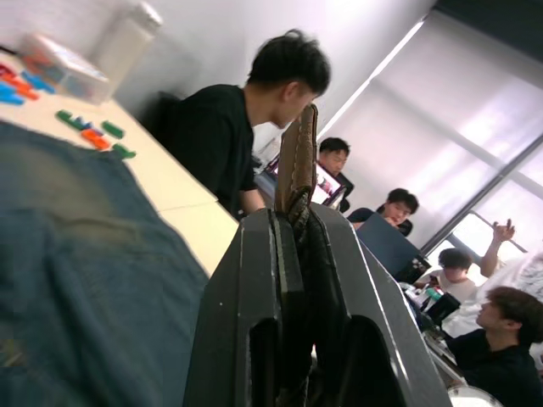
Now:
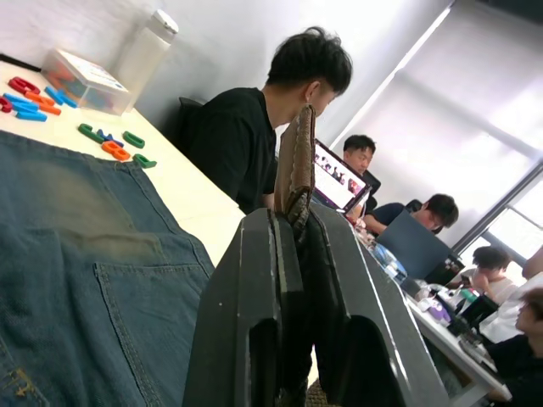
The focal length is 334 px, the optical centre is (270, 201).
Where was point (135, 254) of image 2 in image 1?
[115, 240]
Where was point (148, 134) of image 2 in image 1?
[127, 125]
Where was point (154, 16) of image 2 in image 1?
[138, 7]
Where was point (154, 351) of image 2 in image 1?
[134, 331]
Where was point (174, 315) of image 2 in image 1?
[153, 298]
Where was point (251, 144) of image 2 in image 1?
[230, 140]
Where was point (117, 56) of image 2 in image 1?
[97, 45]
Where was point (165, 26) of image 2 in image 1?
[148, 18]
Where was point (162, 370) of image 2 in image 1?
[142, 348]
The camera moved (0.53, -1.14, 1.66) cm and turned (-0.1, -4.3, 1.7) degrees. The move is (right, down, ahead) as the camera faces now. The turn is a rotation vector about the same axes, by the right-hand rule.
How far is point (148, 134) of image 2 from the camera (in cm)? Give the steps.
Same point in image 1: (127, 125)
Lens distortion: small
Corrected for the turn = (127, 125) rotated by (0.1, 4.3, -1.7) degrees = (154, 130)
Parallax in x = 154 - 148 = 6 px, too small to triangulate
Depth: about 72.8 cm
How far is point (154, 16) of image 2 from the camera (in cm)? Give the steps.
Same point in image 1: (138, 7)
Lens distortion: small
Corrected for the turn = (138, 7) rotated by (0.1, 4.3, -1.7) degrees = (161, 15)
Parallax in x = 161 - 154 = 7 px, too small to triangulate
Depth: about 67.5 cm
